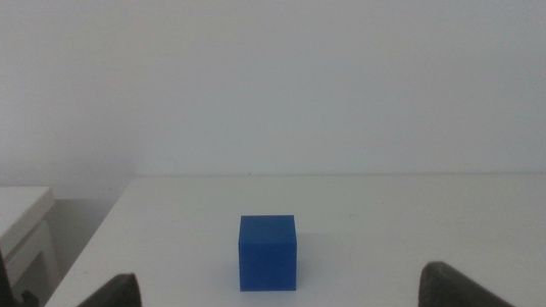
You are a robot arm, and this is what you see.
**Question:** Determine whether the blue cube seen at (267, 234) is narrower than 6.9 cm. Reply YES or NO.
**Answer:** YES.

